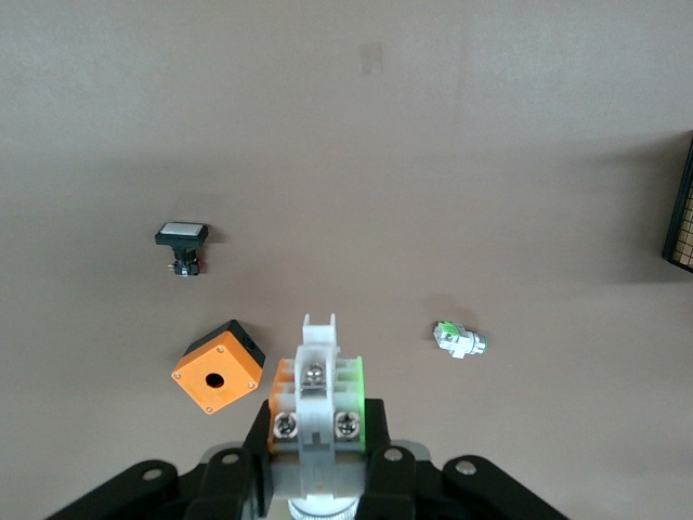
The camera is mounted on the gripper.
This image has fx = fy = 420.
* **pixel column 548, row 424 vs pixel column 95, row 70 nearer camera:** Pixel column 95, row 70
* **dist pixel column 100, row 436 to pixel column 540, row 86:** 0.73 metres
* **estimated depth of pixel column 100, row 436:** 0.59 metres
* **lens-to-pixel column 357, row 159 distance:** 0.47 metres
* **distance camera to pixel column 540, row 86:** 0.45 metres
